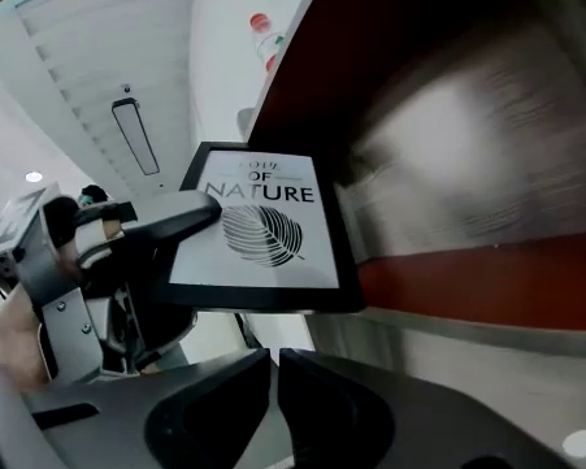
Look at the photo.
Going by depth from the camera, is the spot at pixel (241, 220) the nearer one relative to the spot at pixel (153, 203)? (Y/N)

N

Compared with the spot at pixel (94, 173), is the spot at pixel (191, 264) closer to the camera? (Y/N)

Y

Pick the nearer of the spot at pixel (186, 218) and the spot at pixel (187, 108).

Closer: the spot at pixel (186, 218)

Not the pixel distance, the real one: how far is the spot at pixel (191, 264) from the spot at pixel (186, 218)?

I get 3.3 cm.

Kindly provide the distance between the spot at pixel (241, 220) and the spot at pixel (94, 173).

Straight line: 296.5 cm.

